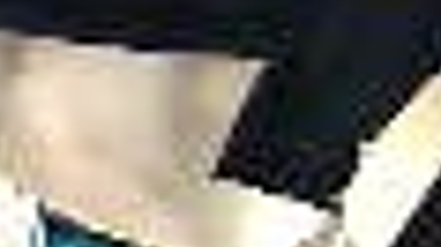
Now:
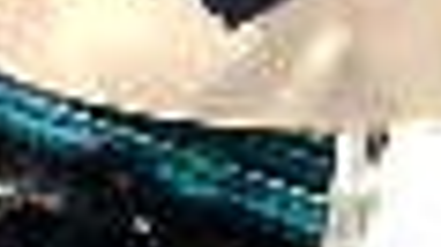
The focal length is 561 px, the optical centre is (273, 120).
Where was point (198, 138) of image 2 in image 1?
out of view
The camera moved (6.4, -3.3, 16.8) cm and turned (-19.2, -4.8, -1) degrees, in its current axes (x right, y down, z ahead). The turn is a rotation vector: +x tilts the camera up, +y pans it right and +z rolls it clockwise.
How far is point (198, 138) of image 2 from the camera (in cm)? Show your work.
Match in image 1: out of view, so can't triangulate
Depth ~ 36.3 cm
